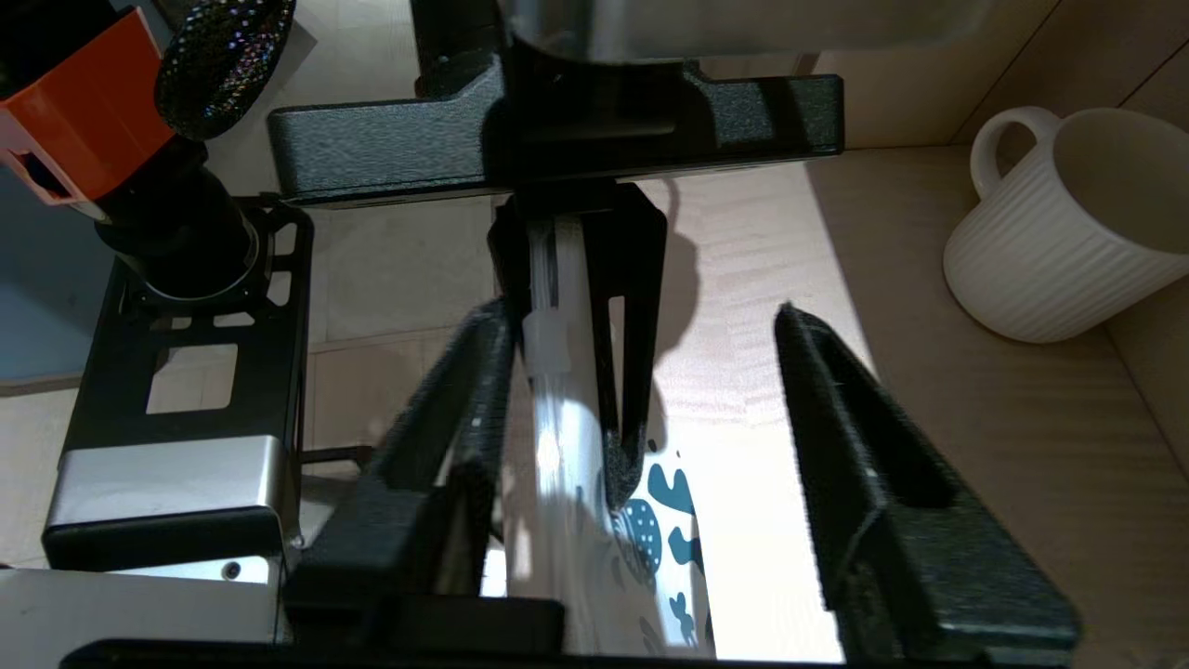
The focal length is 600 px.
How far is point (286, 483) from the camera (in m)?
0.435
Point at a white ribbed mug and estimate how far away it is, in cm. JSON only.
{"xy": [1068, 224], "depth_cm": 27.4}
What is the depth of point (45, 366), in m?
1.017
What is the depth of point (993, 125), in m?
0.341
